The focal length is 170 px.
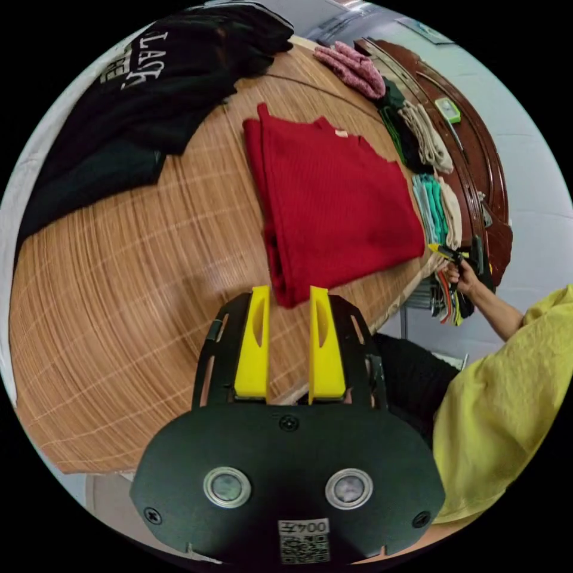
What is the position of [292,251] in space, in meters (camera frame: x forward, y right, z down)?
(0.235, 0.007, -0.058)

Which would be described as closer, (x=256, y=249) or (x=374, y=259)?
(x=256, y=249)

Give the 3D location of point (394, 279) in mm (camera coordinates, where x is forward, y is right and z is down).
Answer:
(405, 289, -35)

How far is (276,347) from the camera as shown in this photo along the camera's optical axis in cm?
24.4

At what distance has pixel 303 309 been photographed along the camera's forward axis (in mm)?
267

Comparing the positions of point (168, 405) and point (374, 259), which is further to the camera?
point (374, 259)

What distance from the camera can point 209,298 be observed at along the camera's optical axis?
0.197 m

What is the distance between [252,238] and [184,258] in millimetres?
94

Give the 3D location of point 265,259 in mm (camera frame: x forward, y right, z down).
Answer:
(233, -31, -47)

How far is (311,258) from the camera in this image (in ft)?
0.853

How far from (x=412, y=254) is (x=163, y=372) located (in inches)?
25.26

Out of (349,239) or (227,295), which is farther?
(349,239)

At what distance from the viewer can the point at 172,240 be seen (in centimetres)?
17.0

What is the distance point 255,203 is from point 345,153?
0.904ft

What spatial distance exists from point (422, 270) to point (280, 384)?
0.653 m

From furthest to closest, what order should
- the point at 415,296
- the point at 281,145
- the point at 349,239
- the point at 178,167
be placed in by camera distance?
the point at 415,296 > the point at 349,239 > the point at 281,145 > the point at 178,167

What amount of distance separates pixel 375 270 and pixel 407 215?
26.9 centimetres

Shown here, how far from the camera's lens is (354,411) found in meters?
0.048

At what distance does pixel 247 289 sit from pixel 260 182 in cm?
15.5

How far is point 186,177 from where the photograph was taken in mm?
170

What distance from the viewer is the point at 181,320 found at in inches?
7.10

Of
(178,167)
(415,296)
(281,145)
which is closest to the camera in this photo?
(178,167)

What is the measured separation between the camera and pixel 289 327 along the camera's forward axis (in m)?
0.255
